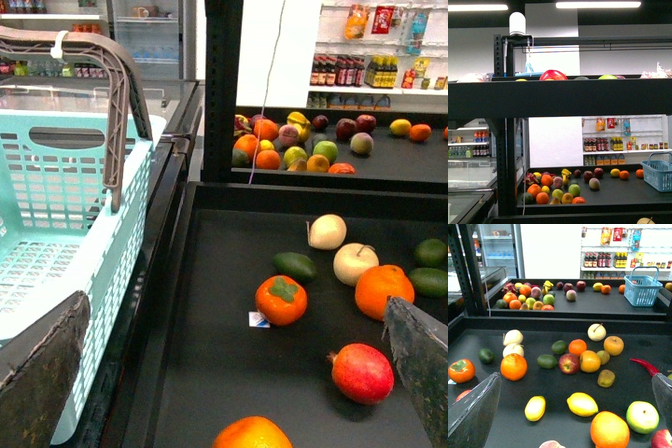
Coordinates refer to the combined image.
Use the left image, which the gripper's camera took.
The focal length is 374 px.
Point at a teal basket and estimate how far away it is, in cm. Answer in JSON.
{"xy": [7, 214], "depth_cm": 55.1}
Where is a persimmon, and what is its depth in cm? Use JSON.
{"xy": [282, 300], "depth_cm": 62.0}
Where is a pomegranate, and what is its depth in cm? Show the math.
Pixel: (363, 372)
Endpoints: (336, 386), (388, 360)
Apparent size = sqrt((388 - 336)^2 + (386 - 360)^2) = 58 px
True size: about 7.9 cm
Depth = focal length * true size / apparent size = 374 * 7.9 / 58 = 50.9 cm
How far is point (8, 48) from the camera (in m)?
0.280
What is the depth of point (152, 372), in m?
0.471
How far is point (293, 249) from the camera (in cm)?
83.1
